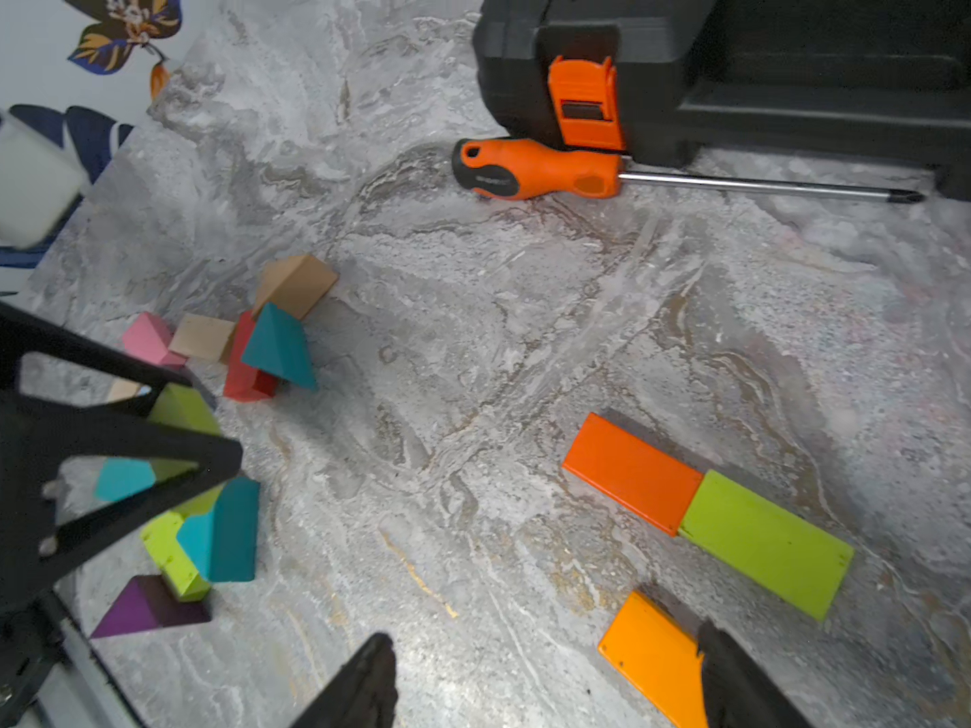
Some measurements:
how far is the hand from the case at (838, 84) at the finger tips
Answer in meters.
0.260m
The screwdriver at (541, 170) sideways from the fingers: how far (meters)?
0.009m left
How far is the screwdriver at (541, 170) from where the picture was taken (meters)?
0.272m
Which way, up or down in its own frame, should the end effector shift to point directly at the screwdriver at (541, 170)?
up
